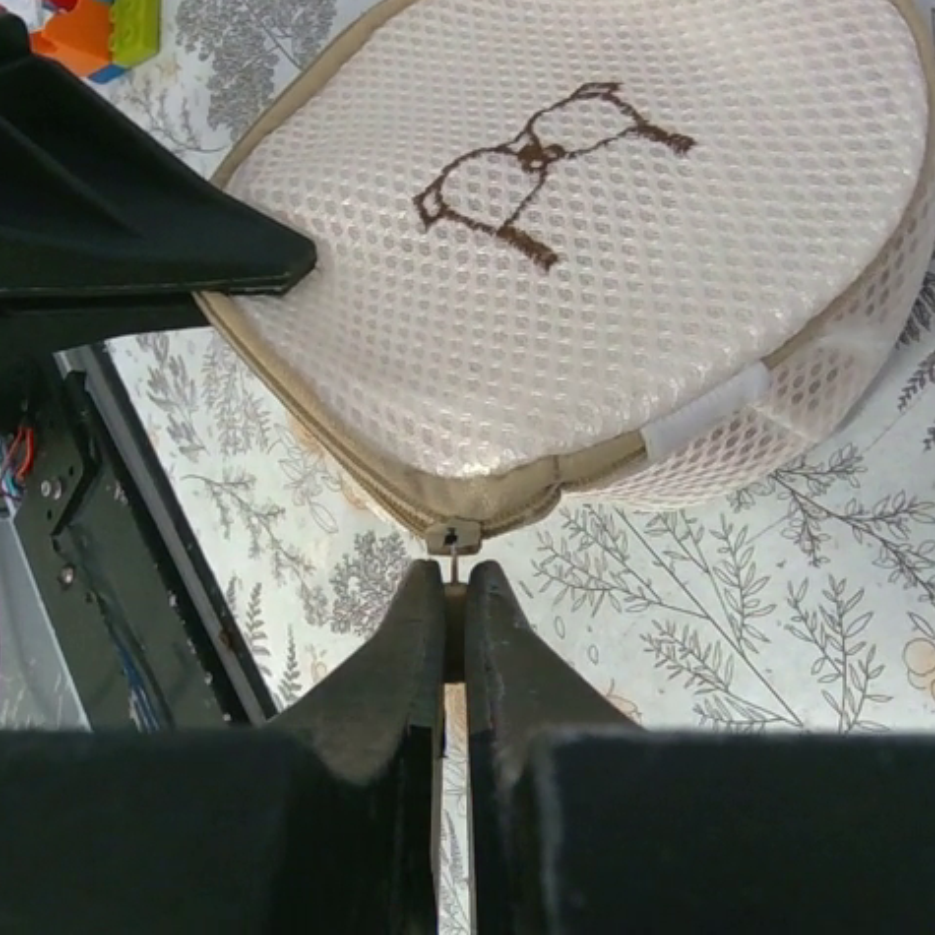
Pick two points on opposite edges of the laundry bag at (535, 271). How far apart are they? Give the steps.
Physical size: about 12.1 cm
Edges: (315, 271), (922, 271)
Size in the image = 922 - 315 = 607 px
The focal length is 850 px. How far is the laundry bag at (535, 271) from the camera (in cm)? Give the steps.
Distance from the camera = focal length * physical size / size in the image = 850 * 12.1 / 607 = 16.9 cm
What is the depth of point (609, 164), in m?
0.168
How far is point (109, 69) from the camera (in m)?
0.485
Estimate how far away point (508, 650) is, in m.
0.099
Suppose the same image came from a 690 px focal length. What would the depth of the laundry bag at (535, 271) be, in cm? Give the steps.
Distance from the camera = focal length * physical size / size in the image = 690 * 12.1 / 607 = 13.8 cm
